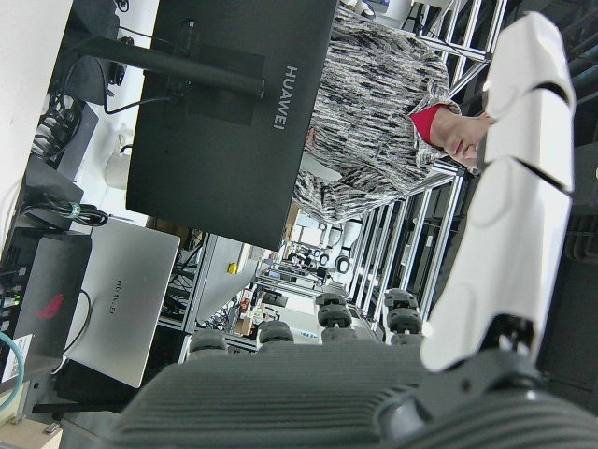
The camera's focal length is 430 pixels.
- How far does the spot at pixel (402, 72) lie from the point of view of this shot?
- 129.7 centimetres
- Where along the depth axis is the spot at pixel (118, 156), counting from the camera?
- 95.7 centimetres
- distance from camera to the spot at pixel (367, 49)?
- 126.5 centimetres
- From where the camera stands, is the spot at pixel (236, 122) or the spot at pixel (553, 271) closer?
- the spot at pixel (553, 271)
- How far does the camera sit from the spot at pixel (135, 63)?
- 69.4 centimetres
